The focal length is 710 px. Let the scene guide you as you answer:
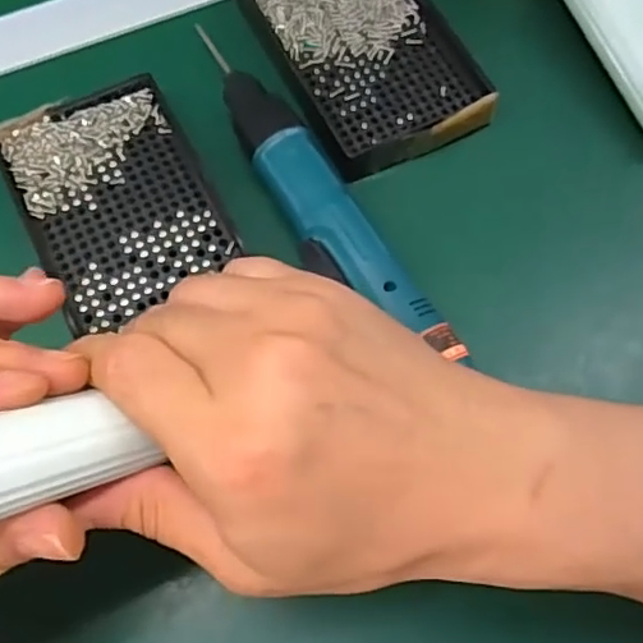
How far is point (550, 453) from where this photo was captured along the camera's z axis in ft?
0.707

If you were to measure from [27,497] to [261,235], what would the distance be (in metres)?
0.202

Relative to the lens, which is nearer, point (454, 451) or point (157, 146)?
point (454, 451)

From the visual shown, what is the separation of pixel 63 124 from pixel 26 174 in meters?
0.032

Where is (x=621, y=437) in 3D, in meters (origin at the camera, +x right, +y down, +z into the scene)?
(0.095, 0.037, 0.226)

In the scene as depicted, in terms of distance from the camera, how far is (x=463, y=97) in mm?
373

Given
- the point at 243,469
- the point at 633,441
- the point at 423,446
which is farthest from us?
the point at 633,441

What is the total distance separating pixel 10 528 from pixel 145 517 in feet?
0.124

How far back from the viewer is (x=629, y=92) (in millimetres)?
375

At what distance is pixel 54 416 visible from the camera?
0.640 feet

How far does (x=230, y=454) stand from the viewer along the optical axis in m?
0.182

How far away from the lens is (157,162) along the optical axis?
0.360 meters

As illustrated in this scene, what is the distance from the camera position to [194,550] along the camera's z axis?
21.4cm

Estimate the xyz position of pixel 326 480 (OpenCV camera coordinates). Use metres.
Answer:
(0.001, 0.042, 0.189)

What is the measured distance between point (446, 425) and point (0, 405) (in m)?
0.124

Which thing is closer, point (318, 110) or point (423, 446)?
point (423, 446)

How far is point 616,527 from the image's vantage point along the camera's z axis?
0.210 meters

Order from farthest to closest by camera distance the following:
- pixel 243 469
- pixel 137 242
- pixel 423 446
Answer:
pixel 137 242, pixel 423 446, pixel 243 469

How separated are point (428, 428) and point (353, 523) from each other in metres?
0.035

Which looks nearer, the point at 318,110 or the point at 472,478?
the point at 472,478

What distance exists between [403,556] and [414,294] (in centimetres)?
13.2

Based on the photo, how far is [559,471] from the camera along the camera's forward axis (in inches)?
8.38

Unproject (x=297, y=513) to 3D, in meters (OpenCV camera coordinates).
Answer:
(-0.007, 0.050, 0.188)
